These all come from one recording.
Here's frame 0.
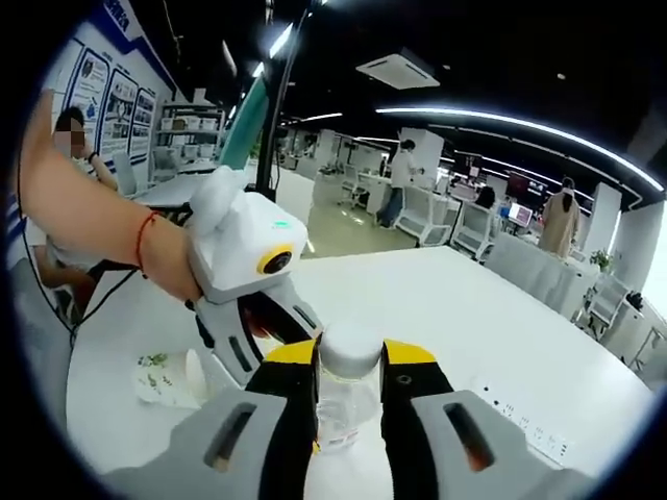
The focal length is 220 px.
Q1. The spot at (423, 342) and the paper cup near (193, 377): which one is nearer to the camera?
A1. The paper cup near (193, 377)

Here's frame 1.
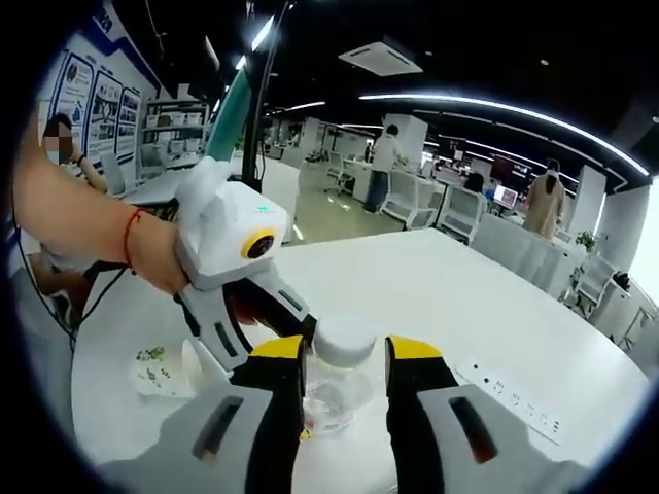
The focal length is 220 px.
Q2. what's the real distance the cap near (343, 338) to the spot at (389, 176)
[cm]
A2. 249.4 centimetres

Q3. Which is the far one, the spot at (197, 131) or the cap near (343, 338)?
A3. The spot at (197, 131)

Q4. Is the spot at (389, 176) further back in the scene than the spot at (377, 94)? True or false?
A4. False

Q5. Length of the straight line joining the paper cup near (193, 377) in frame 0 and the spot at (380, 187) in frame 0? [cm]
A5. 423.0 centimetres

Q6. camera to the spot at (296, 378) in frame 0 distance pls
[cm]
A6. 7.1 centimetres

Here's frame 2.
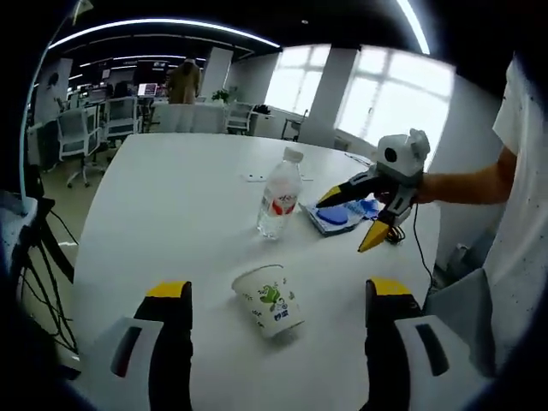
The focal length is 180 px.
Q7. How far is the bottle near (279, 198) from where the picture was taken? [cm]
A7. 29.6 centimetres

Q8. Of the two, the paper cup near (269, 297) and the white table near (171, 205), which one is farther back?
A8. The white table

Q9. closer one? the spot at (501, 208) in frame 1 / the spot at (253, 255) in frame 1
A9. The spot at (253, 255) in frame 1

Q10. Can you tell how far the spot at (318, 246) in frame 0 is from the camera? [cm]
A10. 251.1 centimetres

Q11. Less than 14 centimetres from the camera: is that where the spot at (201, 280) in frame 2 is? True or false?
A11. False

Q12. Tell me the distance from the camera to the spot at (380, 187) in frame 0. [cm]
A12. 413.2 centimetres

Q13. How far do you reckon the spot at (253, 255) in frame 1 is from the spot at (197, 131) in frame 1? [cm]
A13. 468.7 centimetres

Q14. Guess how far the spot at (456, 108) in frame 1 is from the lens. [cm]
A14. 399.0 centimetres

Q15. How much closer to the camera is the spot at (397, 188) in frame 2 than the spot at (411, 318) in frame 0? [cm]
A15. 16.3 centimetres

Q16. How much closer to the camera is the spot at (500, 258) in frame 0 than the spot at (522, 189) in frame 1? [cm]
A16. 141.5 centimetres

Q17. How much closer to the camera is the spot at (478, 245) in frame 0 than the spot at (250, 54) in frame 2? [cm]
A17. 227.6 centimetres

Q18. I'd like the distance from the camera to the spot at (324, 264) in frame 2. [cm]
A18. 32.8 centimetres

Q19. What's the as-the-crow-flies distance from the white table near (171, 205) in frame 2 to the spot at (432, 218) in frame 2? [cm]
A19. 133.4 centimetres

